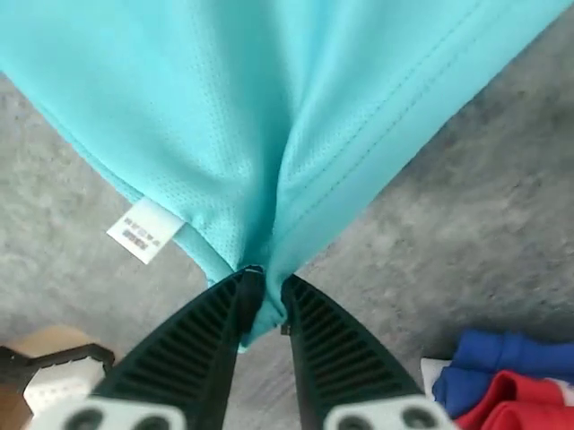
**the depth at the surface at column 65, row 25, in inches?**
5.2 in.

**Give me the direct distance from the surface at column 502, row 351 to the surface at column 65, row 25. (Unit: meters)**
0.207 m.

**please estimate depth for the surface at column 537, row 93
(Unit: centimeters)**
13.1 cm.

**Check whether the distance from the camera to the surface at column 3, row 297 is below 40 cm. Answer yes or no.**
Yes.

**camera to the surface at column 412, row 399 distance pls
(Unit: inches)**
3.0 in.

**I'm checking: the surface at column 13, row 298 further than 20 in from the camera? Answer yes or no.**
No.

